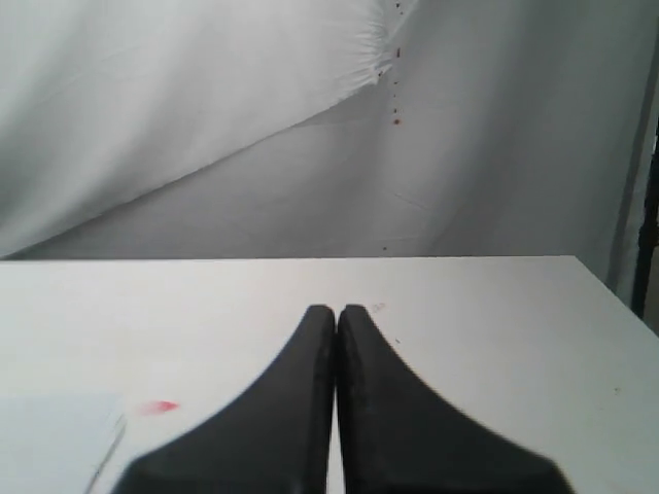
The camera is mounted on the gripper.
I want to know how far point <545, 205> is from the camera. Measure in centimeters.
95 cm
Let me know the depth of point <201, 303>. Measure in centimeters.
59 cm
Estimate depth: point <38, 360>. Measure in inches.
20 in
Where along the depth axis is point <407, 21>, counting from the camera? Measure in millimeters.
834 mm
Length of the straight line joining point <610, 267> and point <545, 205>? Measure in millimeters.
194 mm
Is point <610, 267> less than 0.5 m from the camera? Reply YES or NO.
NO
